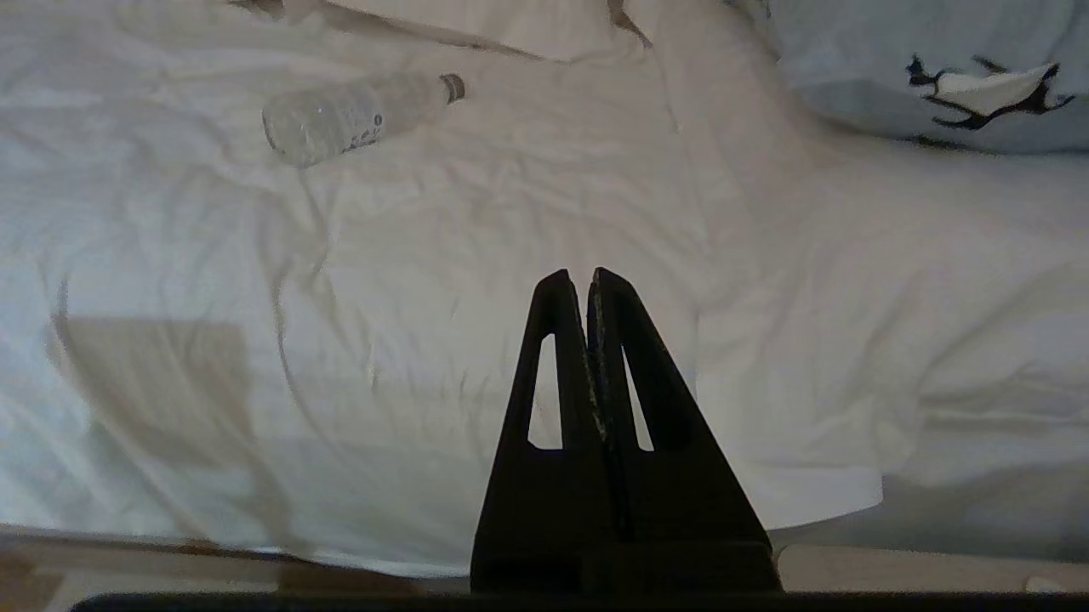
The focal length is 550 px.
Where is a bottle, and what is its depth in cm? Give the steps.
Pixel: (357, 115)
Opposite edges: (358, 79), (372, 143)
Size in pixels = sqrt((372 - 358)^2 + (143 - 79)^2) = 66 px
True size ≈ 6.6 cm
Depth = focal length * true size / size in pixels = 550 * 6.6 / 66 = 55.0 cm
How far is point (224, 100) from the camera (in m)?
0.580
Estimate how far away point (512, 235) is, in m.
0.427
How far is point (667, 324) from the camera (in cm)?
37.2
